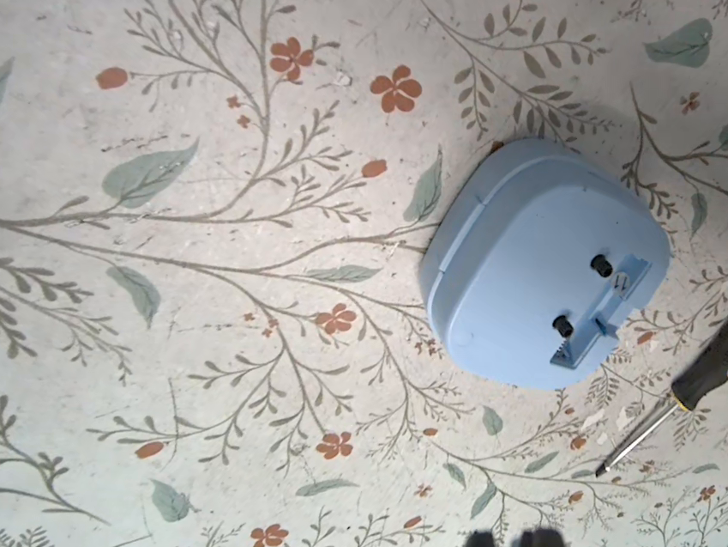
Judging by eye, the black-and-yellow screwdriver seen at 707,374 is 31.3 cm from the camera.
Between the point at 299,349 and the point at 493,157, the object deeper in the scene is the point at 299,349.
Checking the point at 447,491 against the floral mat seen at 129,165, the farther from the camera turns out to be the point at 447,491.
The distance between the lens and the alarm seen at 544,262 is 20.5 cm.
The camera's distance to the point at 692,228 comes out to 26.4 cm.
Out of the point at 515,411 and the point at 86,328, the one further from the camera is the point at 515,411.
